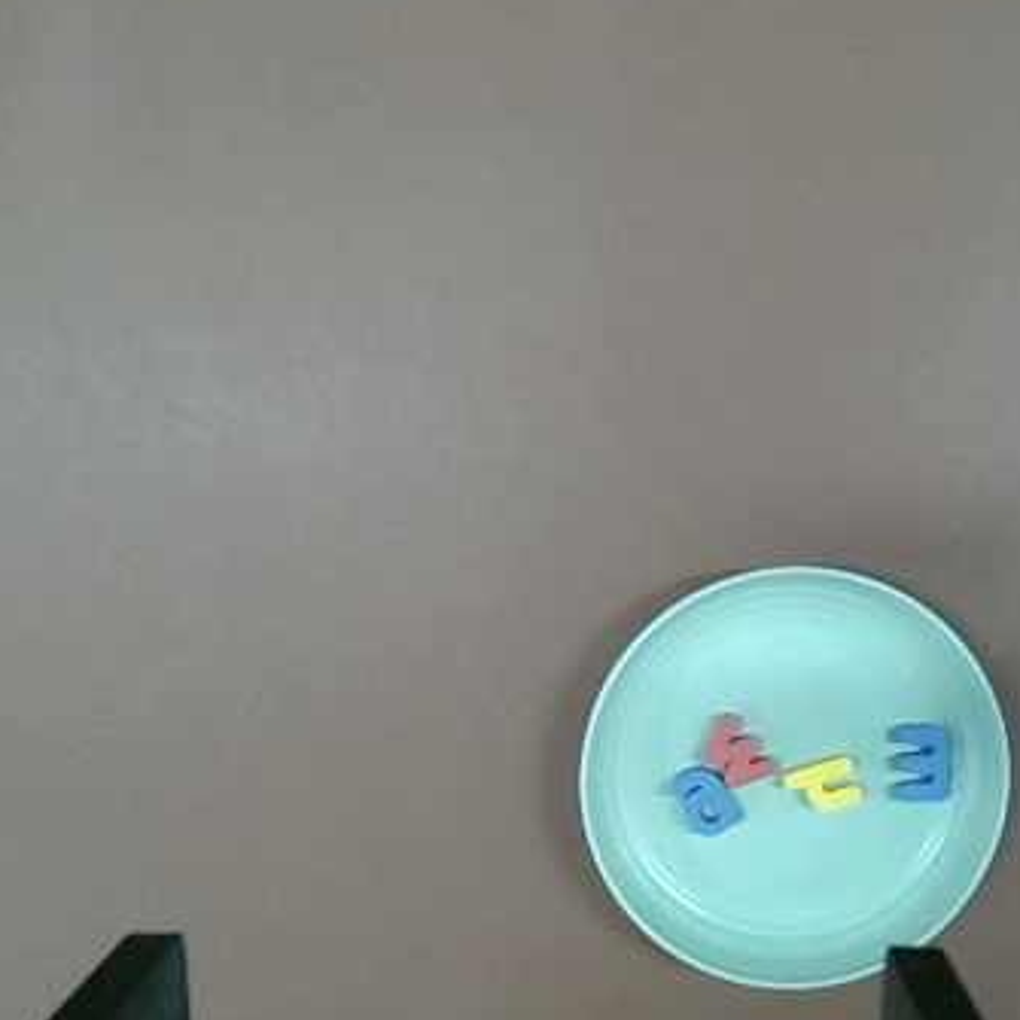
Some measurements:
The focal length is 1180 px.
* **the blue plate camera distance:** 0.569 metres
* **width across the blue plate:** 0.199 metres
